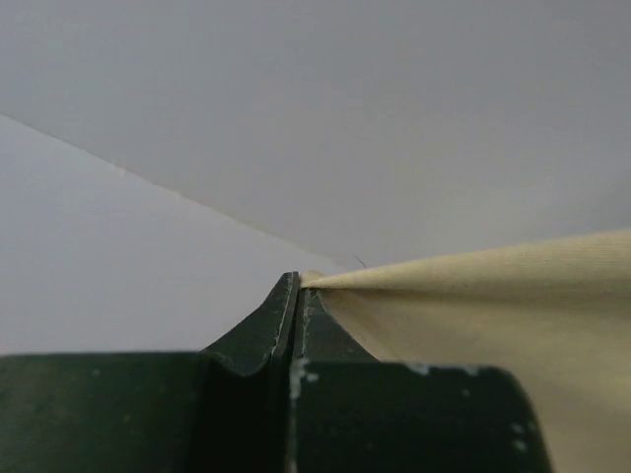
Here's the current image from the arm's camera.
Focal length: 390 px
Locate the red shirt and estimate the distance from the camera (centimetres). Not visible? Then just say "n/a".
n/a
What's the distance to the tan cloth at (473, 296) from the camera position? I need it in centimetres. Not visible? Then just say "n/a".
12 cm.
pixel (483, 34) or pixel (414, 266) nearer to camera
Pixel (414, 266).
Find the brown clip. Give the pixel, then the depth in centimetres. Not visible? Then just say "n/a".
n/a
